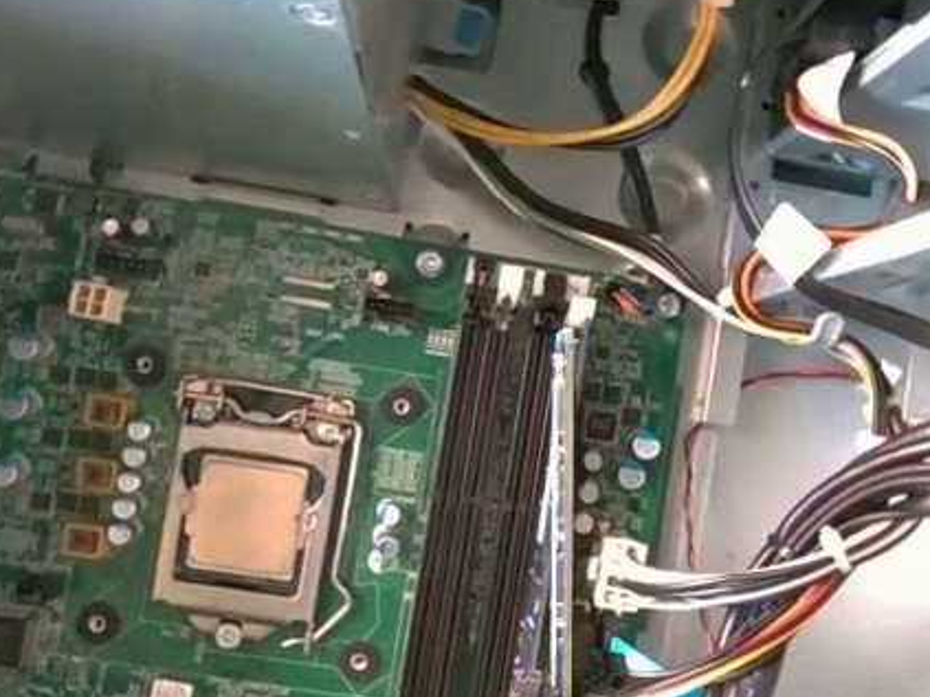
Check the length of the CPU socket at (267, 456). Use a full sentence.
In real life, the CPU socket at (267, 456) is about 7.2 cm long.

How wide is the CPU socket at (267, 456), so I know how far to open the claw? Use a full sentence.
Side to side, the width of the CPU socket at (267, 456) is about 5.0 cm.

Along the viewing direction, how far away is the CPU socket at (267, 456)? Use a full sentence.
The CPU socket at (267, 456) lies at roughly 25.1 cm from the camera.

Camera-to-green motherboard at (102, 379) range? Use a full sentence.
The camera sees the green motherboard at (102, 379) at a depth of 25.2 cm.

